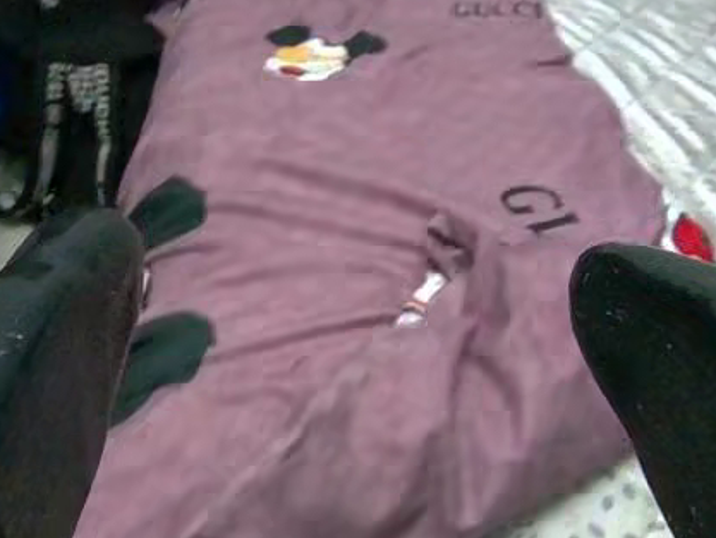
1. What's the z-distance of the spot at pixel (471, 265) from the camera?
That's 43.1 cm.
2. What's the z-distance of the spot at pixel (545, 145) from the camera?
That's 57.9 cm.
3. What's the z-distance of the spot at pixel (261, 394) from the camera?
That's 36.4 cm.
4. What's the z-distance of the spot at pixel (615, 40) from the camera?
That's 77.4 cm.
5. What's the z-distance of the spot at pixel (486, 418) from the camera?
That's 32.4 cm.
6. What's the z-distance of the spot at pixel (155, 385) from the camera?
That's 39.1 cm.
